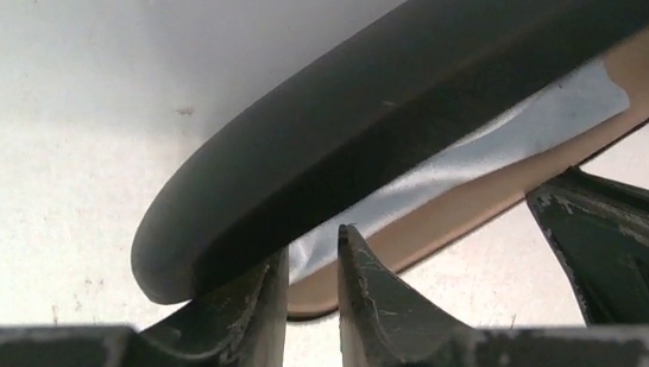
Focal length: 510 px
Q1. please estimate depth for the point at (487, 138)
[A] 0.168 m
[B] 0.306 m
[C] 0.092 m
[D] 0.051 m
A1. A

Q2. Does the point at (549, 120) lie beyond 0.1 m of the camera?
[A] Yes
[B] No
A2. A

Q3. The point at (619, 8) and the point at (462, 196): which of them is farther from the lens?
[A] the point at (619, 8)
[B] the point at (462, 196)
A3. B

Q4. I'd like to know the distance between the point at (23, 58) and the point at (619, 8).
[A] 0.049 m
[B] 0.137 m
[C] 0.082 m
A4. B

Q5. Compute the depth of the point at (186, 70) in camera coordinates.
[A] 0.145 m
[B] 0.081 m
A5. A

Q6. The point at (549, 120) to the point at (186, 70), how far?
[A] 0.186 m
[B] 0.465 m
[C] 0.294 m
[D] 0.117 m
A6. D

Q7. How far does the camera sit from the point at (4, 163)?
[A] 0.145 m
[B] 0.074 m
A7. A

